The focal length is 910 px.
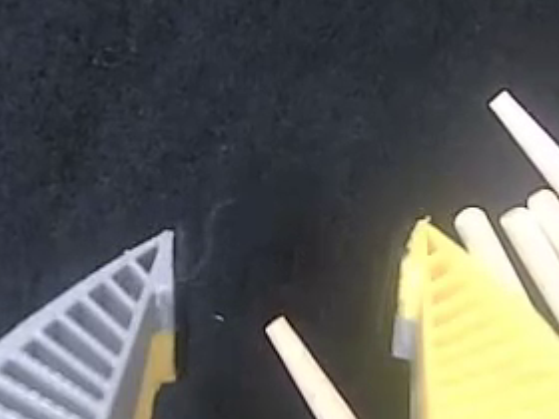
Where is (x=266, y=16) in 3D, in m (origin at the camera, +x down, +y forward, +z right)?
(-0.034, 0.156, -0.002)

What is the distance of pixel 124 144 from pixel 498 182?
0.065 meters

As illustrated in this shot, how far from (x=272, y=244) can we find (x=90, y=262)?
30 mm

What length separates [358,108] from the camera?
0.157 metres

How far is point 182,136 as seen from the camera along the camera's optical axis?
15.4 cm

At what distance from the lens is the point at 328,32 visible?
0.515 feet

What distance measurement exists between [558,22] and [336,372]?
0.238ft

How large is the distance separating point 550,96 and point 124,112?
0.074 m

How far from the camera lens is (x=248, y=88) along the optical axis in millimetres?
155

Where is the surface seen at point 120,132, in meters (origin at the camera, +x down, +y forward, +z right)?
(-0.013, 0.153, -0.027)

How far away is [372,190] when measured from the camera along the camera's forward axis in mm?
156

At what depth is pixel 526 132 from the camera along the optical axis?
15.7 cm

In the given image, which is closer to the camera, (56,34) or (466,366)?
(466,366)

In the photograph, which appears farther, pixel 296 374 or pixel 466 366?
pixel 296 374

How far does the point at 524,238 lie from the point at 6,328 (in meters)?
0.087

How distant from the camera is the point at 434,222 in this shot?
0.157m

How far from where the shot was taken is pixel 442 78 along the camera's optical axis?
15.8cm

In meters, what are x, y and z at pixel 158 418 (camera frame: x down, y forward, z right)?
(0.034, 0.152, -0.020)

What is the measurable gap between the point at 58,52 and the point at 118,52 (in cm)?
1.0

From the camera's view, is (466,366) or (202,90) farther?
(202,90)

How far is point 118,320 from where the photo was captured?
111 mm
